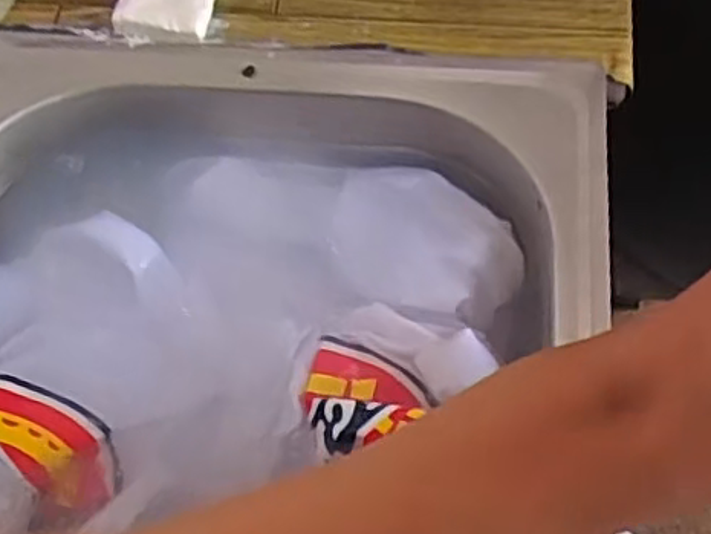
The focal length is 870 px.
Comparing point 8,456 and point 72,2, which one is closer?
point 8,456

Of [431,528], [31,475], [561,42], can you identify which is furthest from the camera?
[561,42]

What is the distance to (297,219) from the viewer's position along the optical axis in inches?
21.41

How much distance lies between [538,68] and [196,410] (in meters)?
0.281

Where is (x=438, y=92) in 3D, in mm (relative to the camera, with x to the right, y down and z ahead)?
(48, -101, 527)

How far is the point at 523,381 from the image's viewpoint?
1.181 feet

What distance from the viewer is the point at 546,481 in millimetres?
337

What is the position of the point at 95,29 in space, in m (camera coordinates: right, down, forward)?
(-0.163, -0.146, 0.558)

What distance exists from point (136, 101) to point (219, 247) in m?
0.103

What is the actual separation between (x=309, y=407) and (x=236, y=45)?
0.234 metres

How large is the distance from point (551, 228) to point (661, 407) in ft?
0.549

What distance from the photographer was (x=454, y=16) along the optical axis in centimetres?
56.1

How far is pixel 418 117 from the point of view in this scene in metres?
0.537

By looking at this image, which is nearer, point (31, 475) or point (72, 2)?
point (31, 475)

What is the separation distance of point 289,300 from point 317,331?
0.028 meters

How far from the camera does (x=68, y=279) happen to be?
0.515 metres

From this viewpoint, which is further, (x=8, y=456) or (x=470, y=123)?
(x=470, y=123)

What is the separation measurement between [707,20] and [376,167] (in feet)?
2.713

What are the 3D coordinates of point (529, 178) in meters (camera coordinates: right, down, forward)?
(0.096, -0.048, 0.495)

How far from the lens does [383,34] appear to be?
1.814ft

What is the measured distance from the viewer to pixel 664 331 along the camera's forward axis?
0.337 meters

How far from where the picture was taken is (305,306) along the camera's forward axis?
51.1cm

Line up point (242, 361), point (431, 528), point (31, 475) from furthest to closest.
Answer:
1. point (242, 361)
2. point (31, 475)
3. point (431, 528)
